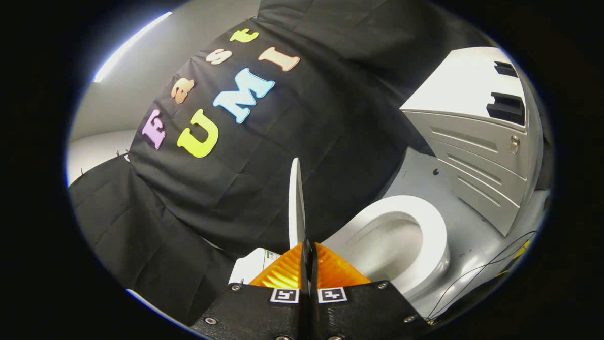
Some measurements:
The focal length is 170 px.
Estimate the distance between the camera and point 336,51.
The image puts point 336,51 at a depth of 80.3cm.

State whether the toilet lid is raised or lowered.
The toilet lid is raised.

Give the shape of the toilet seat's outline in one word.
Oval

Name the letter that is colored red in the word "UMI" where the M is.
The M is blue, not red.

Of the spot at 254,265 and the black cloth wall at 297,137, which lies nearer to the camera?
Of the spot at 254,265 and the black cloth wall at 297,137, the lower depth value goes to the spot at 254,265.

